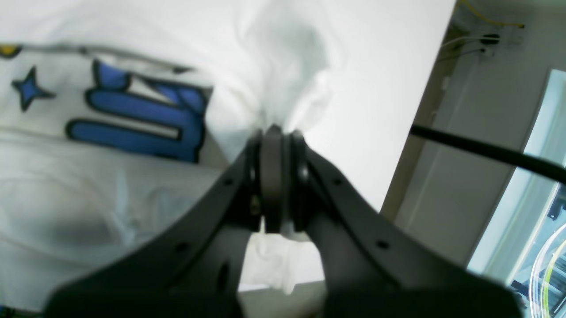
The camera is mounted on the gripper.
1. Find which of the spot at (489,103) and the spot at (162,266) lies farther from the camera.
spot at (489,103)
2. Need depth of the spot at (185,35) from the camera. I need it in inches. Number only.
6.5
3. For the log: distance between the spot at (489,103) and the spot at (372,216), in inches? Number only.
55.2
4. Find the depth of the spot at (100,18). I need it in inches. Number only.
5.8
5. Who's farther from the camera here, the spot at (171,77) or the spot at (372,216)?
spot at (171,77)
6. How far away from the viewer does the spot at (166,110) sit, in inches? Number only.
6.7
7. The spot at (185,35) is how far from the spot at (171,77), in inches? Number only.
1.2
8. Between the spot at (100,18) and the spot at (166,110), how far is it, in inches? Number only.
2.6
